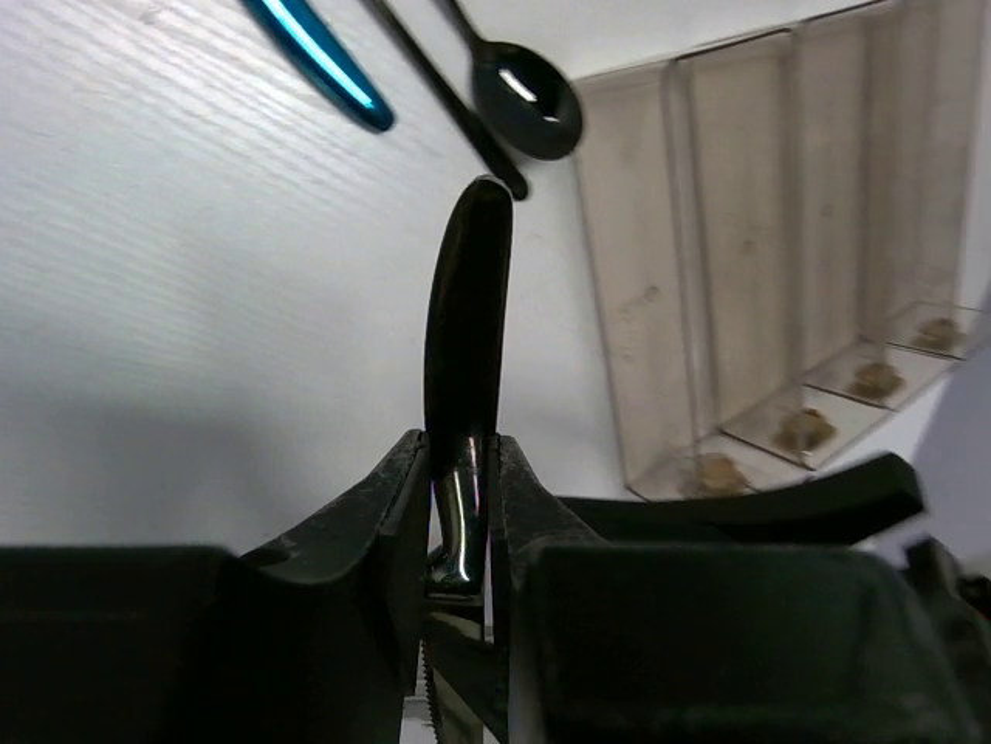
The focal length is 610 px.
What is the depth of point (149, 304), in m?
0.211
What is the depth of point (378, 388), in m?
0.264
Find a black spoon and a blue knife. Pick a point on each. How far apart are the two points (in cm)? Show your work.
Black spoon: at (524, 99), depth ≈ 24.5 cm
Blue knife: at (346, 93), depth ≈ 22.0 cm
Difference in the image plane ≈ 6.7 cm
Depth difference = 24.5 - 22.0 = 2.5 cm
Total distance = √(difference in the image plane² + depth difference²) = √(6.7² + 2.5²) = 7.2 cm
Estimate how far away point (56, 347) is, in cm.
20.0
